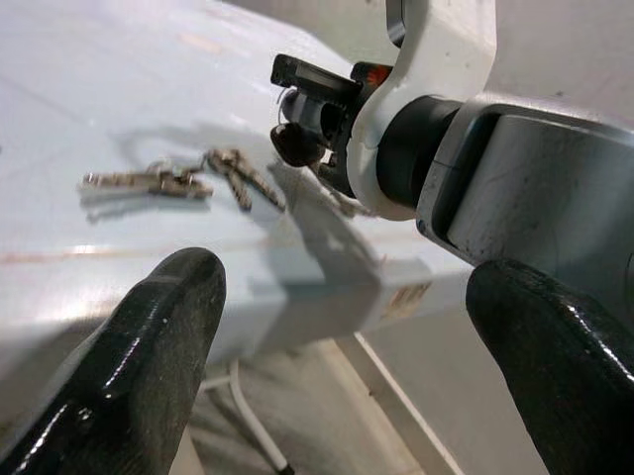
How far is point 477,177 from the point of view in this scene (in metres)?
0.12

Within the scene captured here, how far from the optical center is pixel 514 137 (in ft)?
0.36

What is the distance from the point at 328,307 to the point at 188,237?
0.07m

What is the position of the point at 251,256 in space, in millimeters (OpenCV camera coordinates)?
(-31, 8, 177)

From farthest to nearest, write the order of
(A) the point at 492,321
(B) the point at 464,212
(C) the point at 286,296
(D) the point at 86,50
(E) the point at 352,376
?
(E) the point at 352,376, (D) the point at 86,50, (C) the point at 286,296, (B) the point at 464,212, (A) the point at 492,321

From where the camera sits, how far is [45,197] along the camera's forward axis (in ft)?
0.51

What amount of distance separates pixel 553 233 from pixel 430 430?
3.308 feet

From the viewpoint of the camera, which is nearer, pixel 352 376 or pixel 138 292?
pixel 138 292

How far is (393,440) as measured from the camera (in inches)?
39.50

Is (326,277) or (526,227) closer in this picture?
(526,227)

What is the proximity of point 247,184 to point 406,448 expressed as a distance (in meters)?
0.99

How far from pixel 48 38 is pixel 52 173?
196 millimetres

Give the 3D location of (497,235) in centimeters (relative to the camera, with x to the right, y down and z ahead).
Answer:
(5.1, -0.1, 11.5)

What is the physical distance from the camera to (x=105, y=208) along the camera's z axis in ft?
0.54

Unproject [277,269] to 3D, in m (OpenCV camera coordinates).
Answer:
(-0.019, 0.013, 0.178)

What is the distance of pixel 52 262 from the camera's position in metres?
0.13

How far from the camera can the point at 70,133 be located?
19.7 cm

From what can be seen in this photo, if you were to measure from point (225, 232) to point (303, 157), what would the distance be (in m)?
0.09

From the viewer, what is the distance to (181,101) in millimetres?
284

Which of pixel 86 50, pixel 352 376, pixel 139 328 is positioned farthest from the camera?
pixel 352 376

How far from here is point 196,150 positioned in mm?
231

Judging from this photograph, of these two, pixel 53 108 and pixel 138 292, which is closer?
pixel 138 292
